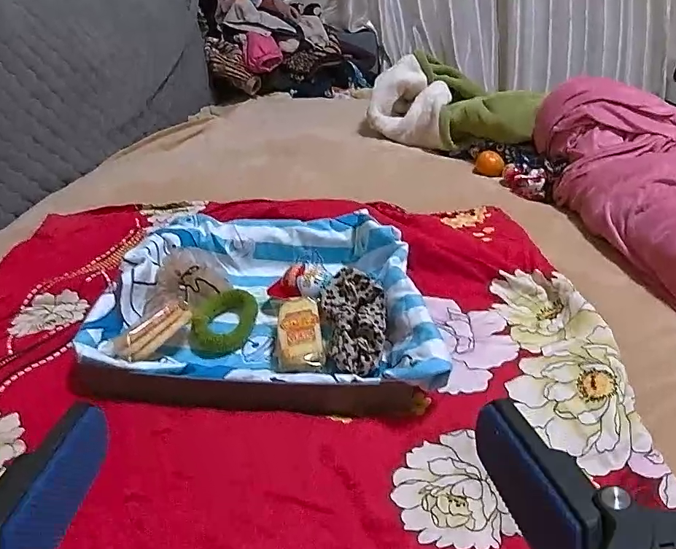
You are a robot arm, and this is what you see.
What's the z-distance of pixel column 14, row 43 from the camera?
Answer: 28.8 inches
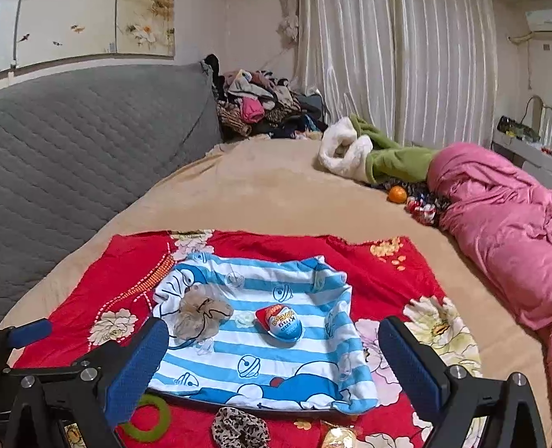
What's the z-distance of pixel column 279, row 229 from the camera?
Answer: 25.7 inches
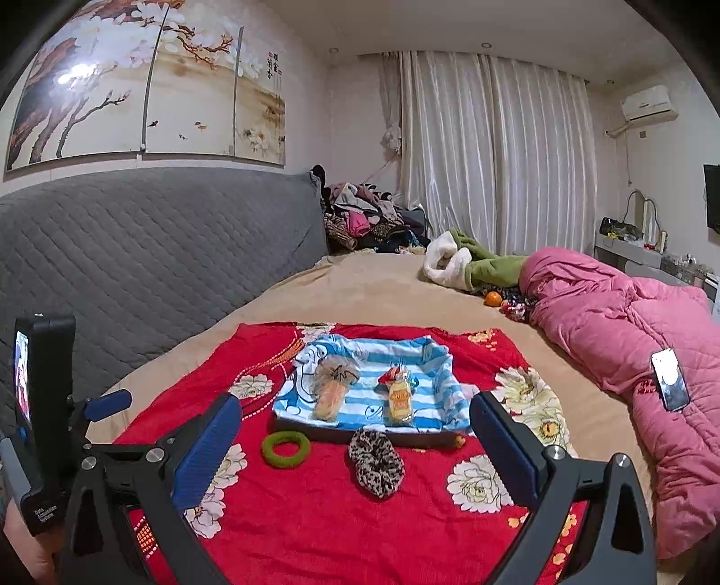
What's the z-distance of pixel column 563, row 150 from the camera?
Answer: 73.9 inches
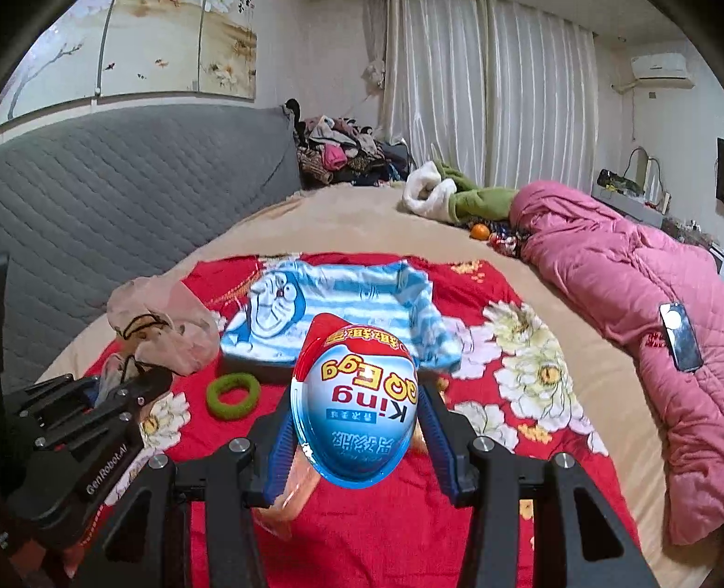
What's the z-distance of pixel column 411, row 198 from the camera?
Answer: 45.6 inches
